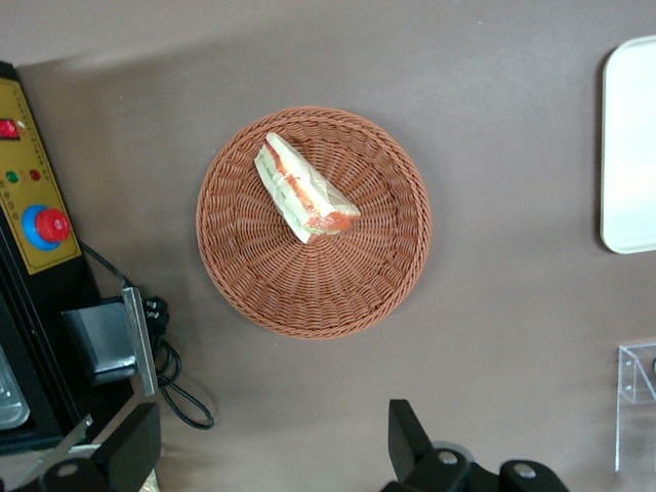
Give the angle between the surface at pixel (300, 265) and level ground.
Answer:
1 deg.
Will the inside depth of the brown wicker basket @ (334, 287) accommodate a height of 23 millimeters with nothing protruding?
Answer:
Yes.
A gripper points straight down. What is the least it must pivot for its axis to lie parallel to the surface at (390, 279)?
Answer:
38 deg.
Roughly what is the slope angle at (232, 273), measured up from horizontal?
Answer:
53 deg.
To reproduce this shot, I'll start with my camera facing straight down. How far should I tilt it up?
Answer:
13 deg.
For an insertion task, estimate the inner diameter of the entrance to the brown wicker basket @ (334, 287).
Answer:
275 millimeters.
